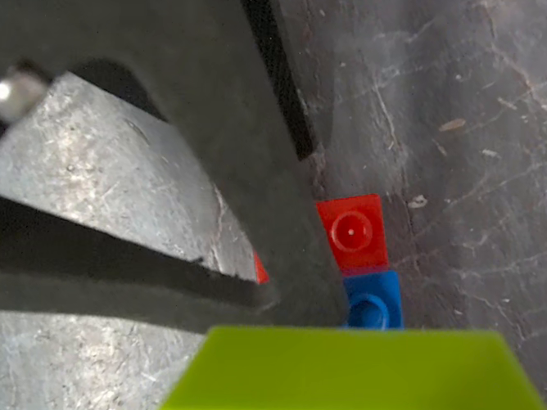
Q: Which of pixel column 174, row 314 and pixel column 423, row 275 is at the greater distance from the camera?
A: pixel column 423, row 275
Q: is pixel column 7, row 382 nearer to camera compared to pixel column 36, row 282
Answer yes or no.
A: no
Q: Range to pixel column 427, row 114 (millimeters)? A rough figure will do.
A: 147
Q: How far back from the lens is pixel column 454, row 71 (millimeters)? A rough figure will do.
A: 147
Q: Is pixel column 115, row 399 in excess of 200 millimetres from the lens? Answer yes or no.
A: no
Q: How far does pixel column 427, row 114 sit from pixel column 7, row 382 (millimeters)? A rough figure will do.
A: 132
